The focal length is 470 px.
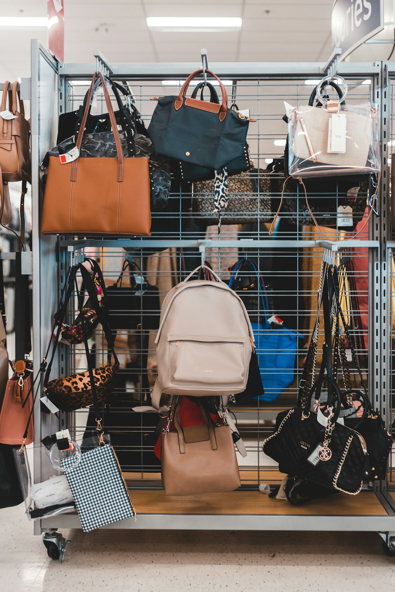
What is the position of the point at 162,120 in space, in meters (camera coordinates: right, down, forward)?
(-0.15, -0.75, 2.01)

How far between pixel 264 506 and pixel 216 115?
1.75 m

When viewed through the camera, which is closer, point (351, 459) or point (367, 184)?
point (351, 459)

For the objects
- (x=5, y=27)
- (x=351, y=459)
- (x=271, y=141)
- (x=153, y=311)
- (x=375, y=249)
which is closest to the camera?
(x=351, y=459)

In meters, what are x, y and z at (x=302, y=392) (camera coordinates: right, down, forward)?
(0.49, 0.45, 2.20)

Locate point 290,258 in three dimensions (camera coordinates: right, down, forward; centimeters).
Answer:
(70, -28, 354)

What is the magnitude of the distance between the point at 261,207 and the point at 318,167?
467 millimetres

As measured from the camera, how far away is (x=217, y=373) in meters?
1.84

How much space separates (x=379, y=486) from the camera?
7.52ft

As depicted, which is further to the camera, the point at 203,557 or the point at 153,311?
the point at 153,311

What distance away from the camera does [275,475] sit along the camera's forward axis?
2467 mm

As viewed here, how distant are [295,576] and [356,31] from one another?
2945 mm

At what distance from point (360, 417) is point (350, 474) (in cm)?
39

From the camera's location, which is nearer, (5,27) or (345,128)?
(345,128)

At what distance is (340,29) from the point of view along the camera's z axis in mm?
3191

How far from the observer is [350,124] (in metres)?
2.04

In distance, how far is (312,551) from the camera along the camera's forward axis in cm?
214

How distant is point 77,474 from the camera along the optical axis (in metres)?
1.95

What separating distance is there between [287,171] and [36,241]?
118cm

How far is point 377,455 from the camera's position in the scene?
2004 millimetres

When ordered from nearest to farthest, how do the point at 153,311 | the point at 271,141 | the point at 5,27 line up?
1. the point at 153,311
2. the point at 5,27
3. the point at 271,141

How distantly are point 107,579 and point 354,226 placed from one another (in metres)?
1.99

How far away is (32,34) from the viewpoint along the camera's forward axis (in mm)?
5391
